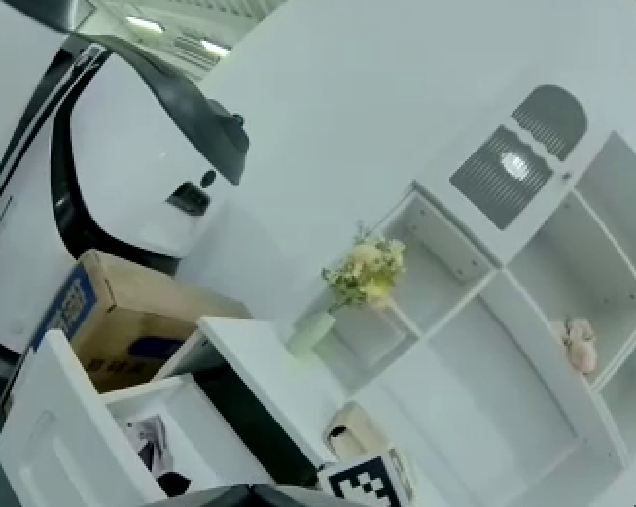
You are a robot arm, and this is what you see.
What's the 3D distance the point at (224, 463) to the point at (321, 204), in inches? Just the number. 37.8
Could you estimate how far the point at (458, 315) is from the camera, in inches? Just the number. 39.2
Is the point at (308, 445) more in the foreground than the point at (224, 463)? Yep.
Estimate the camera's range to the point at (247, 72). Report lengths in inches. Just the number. 56.0
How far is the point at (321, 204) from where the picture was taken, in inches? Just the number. 46.3
